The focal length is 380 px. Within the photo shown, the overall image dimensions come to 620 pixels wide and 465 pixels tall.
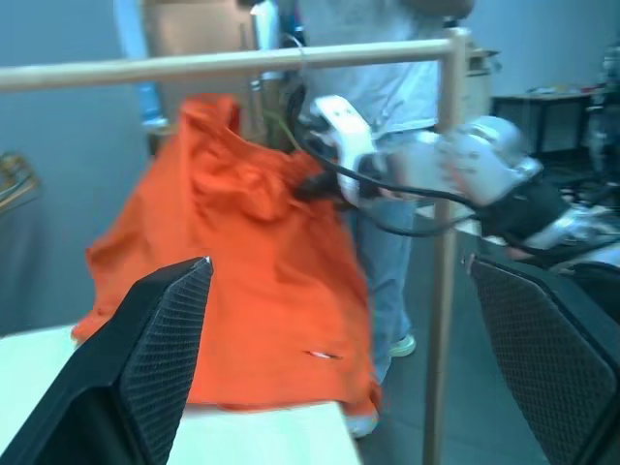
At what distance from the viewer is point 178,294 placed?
0.080m

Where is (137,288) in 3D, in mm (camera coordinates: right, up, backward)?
(-35, -11, -77)

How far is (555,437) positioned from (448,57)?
462mm

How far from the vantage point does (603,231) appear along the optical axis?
278 millimetres

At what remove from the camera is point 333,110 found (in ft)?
1.242

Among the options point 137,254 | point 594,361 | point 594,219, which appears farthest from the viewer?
point 137,254

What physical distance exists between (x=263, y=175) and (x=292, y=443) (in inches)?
10.88

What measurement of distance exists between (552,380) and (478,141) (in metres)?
0.254

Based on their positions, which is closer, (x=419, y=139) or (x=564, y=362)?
(x=564, y=362)

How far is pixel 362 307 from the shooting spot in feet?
1.378

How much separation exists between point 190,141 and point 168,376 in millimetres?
378

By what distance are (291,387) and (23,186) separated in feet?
1.912

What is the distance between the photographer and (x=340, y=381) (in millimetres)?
333

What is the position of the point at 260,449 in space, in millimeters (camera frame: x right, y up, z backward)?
(-38, -164, -287)

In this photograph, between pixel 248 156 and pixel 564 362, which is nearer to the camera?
pixel 564 362

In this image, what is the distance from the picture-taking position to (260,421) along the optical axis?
1.012 ft

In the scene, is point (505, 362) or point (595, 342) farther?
point (505, 362)

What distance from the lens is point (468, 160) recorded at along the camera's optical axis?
0.296m

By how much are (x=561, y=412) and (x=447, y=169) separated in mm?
265

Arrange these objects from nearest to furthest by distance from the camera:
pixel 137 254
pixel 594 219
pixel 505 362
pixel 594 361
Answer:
pixel 594 361, pixel 505 362, pixel 594 219, pixel 137 254

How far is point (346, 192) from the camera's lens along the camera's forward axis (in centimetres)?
38.1

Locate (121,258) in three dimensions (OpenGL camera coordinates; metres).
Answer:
(-0.197, -0.025, -0.396)

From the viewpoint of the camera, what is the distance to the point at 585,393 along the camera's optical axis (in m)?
0.063
